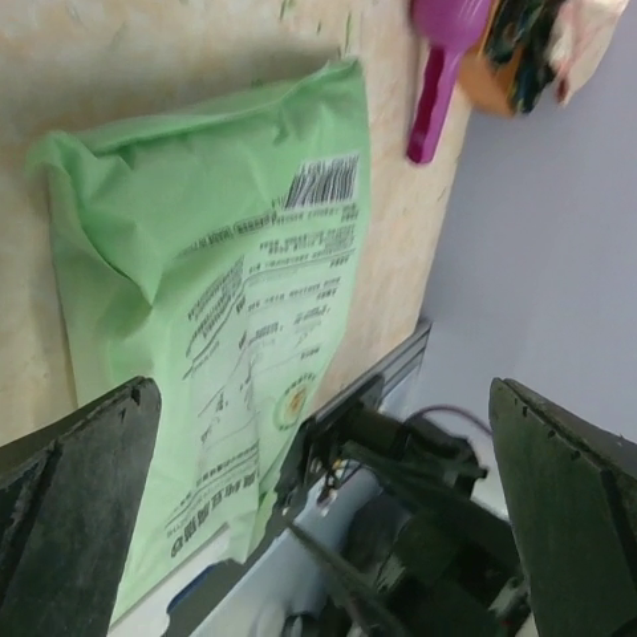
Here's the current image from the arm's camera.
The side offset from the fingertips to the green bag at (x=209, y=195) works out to 4.3 cm to the left.
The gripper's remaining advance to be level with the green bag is 9.5 cm.
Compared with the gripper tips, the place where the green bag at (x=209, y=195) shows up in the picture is higher.
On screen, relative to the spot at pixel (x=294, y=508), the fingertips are higher.
